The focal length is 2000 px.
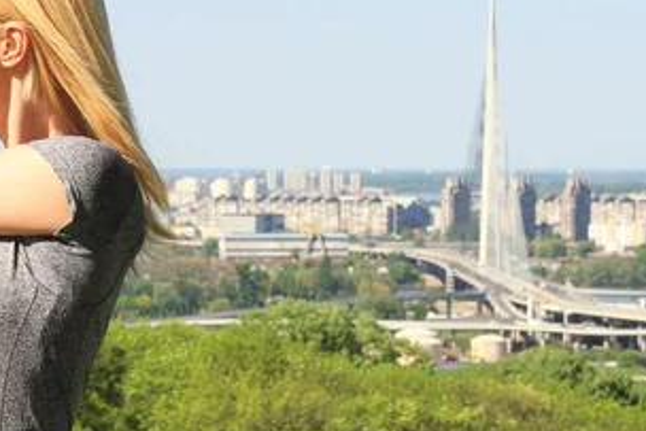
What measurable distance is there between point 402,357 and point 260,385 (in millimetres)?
32465

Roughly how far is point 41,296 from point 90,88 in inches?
9.2

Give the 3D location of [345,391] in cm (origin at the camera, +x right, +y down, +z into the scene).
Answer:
(34, 269, 3046)

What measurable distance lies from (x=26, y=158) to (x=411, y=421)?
23.2 meters

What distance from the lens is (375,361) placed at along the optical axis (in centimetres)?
4964

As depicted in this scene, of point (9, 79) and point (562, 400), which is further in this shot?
point (562, 400)

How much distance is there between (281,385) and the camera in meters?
27.7

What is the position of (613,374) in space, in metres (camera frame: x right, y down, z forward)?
(7.42, 4.09, 51.54)

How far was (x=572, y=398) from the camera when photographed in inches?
1399

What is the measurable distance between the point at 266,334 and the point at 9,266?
1320 inches

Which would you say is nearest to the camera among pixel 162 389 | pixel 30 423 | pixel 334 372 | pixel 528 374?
pixel 30 423

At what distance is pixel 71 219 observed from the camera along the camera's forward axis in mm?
1920

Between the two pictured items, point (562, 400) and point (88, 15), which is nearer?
point (88, 15)

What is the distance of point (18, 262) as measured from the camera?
1.91 metres

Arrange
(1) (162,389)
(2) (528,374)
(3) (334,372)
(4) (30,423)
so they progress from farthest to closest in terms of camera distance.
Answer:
(2) (528,374), (3) (334,372), (1) (162,389), (4) (30,423)

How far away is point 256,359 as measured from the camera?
106 feet

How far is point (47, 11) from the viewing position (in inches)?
78.4

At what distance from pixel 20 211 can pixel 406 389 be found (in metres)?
31.3

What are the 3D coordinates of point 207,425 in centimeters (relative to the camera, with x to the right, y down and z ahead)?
(-135, 246, 2330)

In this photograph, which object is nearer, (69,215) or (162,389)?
(69,215)

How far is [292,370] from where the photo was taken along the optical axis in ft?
105

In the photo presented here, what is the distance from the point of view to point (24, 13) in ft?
6.54

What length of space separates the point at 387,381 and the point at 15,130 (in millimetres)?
32071
